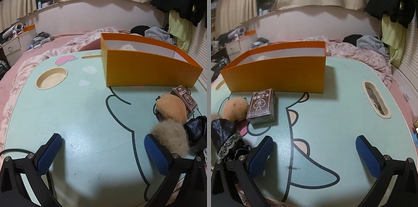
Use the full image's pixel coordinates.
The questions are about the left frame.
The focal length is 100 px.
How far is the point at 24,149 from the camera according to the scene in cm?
9.2

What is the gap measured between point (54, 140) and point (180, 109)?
0.515 ft

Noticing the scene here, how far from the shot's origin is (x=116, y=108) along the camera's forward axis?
0.458 feet

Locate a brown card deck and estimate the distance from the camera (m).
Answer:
(184, 99), 0.130 m

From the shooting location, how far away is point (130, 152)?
0.330 ft

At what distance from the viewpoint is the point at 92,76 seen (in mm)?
187

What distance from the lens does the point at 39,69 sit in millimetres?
218

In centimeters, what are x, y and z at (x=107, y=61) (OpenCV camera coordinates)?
(0.6, -5.9, 12.8)

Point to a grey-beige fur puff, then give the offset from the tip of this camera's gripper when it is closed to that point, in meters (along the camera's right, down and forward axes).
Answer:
(170, 137), offset (0.070, -0.006, -0.050)

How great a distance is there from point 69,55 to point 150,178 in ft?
1.083

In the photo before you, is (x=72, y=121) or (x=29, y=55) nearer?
(x=72, y=121)

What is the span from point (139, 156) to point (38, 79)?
24.6 cm

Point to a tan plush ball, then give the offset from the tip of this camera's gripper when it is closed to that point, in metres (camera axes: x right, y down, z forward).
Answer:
(171, 108), offset (0.091, -0.034, -0.023)

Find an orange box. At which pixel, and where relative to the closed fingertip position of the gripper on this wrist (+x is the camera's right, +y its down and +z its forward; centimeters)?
(151, 70), offset (8.0, -9.4, 1.3)

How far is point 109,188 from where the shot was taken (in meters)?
0.074

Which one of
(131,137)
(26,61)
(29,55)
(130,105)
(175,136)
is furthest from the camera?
(29,55)

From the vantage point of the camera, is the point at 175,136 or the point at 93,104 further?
the point at 93,104

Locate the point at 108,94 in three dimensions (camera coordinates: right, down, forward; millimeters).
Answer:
(8, -15, 157)

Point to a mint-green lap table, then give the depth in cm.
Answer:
(87,111), 13.6 cm

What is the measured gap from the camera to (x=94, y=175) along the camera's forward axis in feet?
0.275

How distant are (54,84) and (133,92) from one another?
151 mm

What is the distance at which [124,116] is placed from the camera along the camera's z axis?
13.2cm
